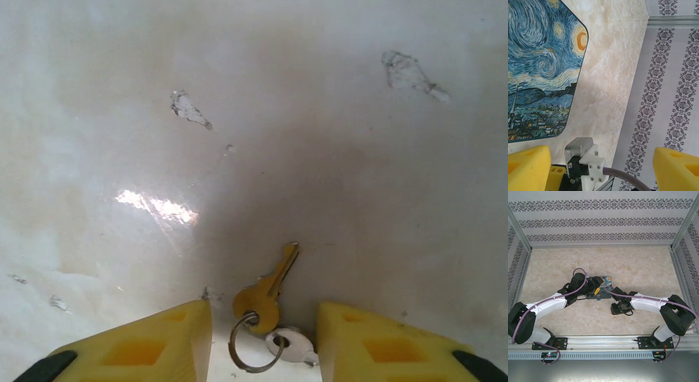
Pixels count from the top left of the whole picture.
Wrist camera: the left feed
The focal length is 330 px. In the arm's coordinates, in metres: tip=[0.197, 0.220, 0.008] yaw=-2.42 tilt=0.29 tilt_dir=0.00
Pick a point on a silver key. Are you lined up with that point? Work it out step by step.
Silver key: at (293, 346)
Spot straight below the gripper: (265, 316)
Offset right in the picture: about 0.008 m
Offset up in the picture: about -0.010 m
Picture right, in the arm's axes = (cos(yaw), sin(yaw)) = (cos(-2.42), sin(-2.42)) = (-0.751, -0.661)
Picture up, in the arm's axes = (-sin(yaw), cos(yaw)) = (0.661, -0.751)
Move = offset right * picture right + offset up * picture up = 0.008 * (-0.751, -0.661) + (-0.010) * (0.661, -0.751) = (-0.013, 0.002) m
Goal = tip + move = (0.197, 0.220) + (-0.013, 0.002) = (0.184, 0.222) m
Length of the move = sqrt((-0.013)^2 + 0.002^2) = 0.013 m
Lined up (within 0.02 m)? 0.013 < 0.02, so yes
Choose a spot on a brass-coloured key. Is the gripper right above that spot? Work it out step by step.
Brass-coloured key: at (268, 287)
Spot straight below the gripper: (265, 316)
Offset right in the picture: about 0.000 m
Offset up in the picture: about 0.009 m
Picture right, in the arm's axes = (cos(yaw), sin(yaw)) = (cos(-2.42), sin(-2.42)) = (-0.751, -0.661)
Picture up, in the arm's axes = (-sin(yaw), cos(yaw)) = (0.661, -0.751)
Move = offset right * picture right + offset up * picture up = 0.000 * (-0.751, -0.661) + 0.009 * (0.661, -0.751) = (0.006, -0.007) m
Goal = tip + move = (0.197, 0.220) + (0.006, -0.007) = (0.203, 0.213) m
Length of the move = sqrt(0.006^2 + (-0.007)^2) = 0.009 m
Lined up (within 0.02 m)? 0.009 < 0.02, so yes
